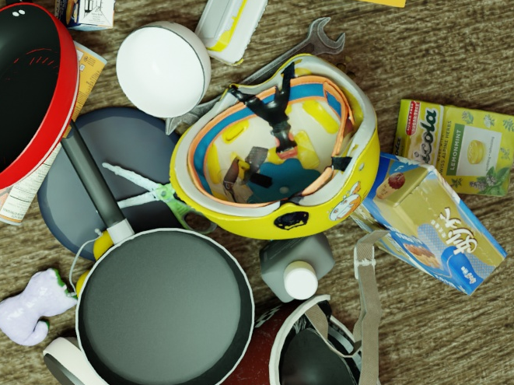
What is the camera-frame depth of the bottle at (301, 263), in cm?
86.5
